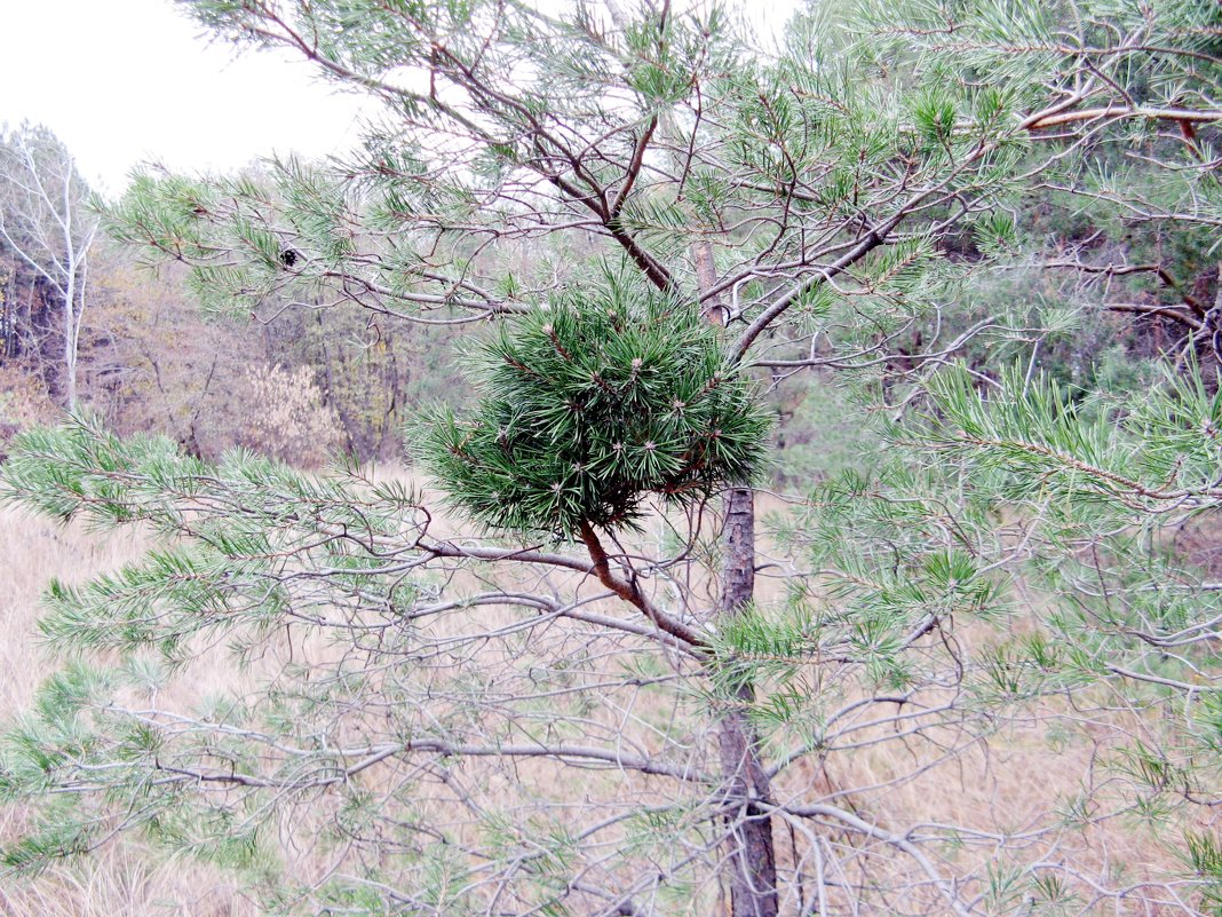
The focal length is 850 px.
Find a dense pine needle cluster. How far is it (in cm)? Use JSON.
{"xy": [596, 416], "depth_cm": 96.8}
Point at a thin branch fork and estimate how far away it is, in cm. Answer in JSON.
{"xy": [634, 592], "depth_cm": 125.5}
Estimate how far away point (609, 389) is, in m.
0.933
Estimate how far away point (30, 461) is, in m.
1.103
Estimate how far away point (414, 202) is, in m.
1.251
